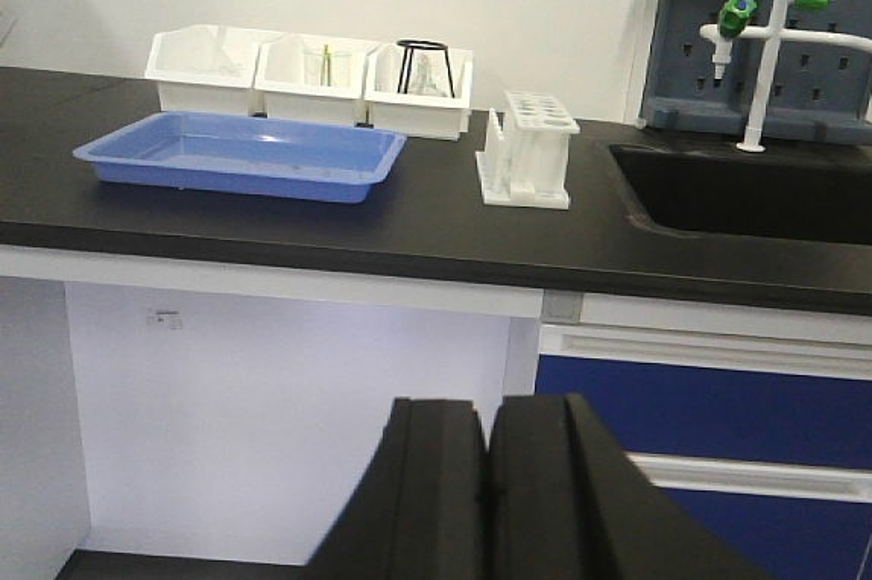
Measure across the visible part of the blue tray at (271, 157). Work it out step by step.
Actual size ≈ 32.8 cm
Edge pixels: (92, 141), (389, 168)
Apparent size = √((389 - 92)² + (168 - 141)²) = 298 px
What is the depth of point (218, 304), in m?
1.130
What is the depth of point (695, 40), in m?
1.313
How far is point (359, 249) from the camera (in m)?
0.698
